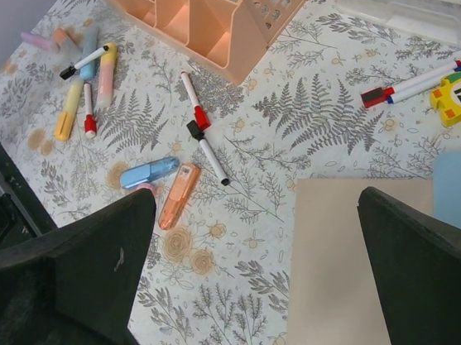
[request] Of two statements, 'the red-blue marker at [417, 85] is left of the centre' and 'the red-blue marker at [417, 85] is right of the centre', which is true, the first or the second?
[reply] The second.
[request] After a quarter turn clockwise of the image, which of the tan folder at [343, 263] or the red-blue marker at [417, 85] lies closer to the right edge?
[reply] The red-blue marker.
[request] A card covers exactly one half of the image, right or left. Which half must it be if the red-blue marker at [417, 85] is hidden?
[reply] Right.
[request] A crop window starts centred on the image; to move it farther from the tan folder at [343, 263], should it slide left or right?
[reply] Left.
